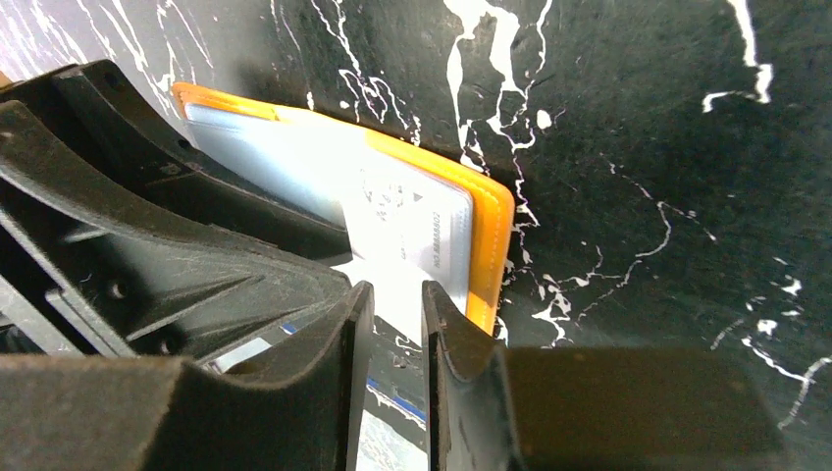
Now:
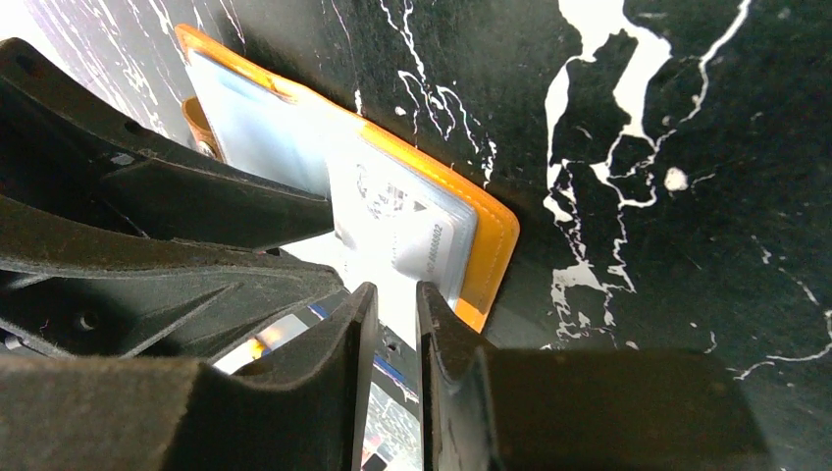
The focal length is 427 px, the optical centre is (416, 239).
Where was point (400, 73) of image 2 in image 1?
[341, 71]
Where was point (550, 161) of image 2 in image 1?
[459, 123]
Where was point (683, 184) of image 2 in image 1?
[549, 122]
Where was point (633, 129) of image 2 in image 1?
[508, 84]
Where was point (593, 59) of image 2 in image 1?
[472, 36]
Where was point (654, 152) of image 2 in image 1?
[525, 100]
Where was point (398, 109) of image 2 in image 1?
[343, 103]
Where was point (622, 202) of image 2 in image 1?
[513, 147]
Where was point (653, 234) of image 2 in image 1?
[539, 168]
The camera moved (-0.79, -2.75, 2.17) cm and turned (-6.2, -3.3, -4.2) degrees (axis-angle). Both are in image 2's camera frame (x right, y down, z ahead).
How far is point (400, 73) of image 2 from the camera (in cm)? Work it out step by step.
In image 1: (341, 71)
Lens distortion: small
With the camera's turn undone = (341, 71) rotated by (6.2, 3.3, 4.2) degrees = (378, 12)
Parallax in y = 12 - 73 = -61 px
Pixels from centre = 12 - 239 = -227 px
Depth = (focal length × move down - pixels from centre × move ahead) / parallax = (427 × (-2.75) - (-227) × 2.17) / (-61) = (-1174.25 - (-492.59)) / (-61) = -681.66 / (-61) = 11.2 cm
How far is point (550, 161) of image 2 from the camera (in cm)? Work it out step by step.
In image 1: (459, 123)
Lens distortion: small
With the camera's turn undone = (459, 123) rotated by (6.2, 3.3, 4.2) degrees = (497, 75)
Parallax in y = 75 - 161 = -86 px
Pixels from centre = 75 - 239 = -164 px
Depth = (focal length × move down - pixels from centre × move ahead) / parallax = (427 × (-2.75) - (-164) × 2.17) / (-86) = (-1174.25 - (-355.88)) / (-86) = -818.37 / (-86) = 9.5 cm
